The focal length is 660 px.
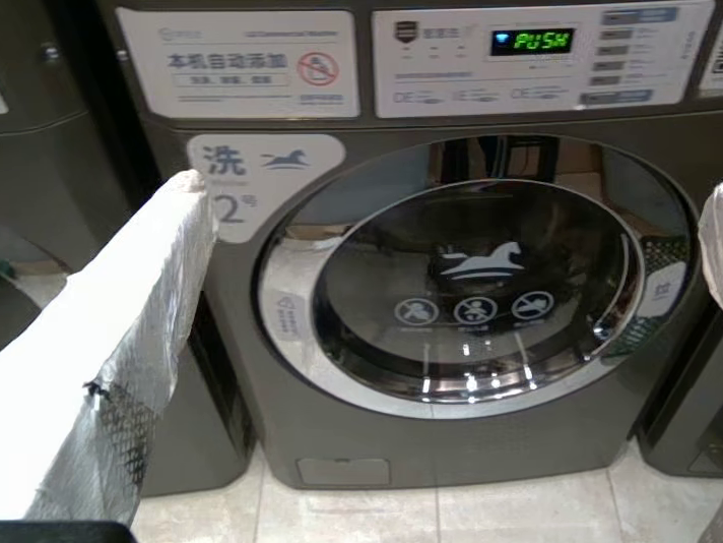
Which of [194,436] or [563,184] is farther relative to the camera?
[194,436]

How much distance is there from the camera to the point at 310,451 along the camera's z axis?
1124mm

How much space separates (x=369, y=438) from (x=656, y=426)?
51.7 cm

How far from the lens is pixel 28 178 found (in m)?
0.67

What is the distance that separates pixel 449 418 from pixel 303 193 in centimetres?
50.8

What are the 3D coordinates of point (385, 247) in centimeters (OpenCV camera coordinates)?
(2.8, -2.8, 75.5)

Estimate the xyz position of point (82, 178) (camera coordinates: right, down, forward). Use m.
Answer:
(-0.275, -0.093, 0.680)

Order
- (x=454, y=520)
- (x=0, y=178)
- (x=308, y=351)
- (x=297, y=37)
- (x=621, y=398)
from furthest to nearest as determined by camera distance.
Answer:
(x=454, y=520) → (x=621, y=398) → (x=308, y=351) → (x=0, y=178) → (x=297, y=37)

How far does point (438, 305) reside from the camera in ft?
2.73

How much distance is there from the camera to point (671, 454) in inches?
46.36

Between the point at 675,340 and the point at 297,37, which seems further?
the point at 675,340

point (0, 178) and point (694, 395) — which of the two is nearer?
point (0, 178)

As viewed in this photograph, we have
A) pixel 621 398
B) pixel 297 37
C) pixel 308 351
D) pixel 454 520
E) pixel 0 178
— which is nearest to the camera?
pixel 297 37

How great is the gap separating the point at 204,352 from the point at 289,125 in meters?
0.49

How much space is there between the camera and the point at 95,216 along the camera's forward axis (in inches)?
28.33

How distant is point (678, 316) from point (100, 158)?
0.73m

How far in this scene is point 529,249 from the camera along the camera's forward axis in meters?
0.76

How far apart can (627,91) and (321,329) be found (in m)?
0.47

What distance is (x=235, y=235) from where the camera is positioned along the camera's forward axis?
0.72 m

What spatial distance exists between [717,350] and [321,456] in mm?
640

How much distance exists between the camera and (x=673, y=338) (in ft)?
3.00

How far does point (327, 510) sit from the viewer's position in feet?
4.04

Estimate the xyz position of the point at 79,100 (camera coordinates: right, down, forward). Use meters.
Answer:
(-0.257, -0.158, 0.624)
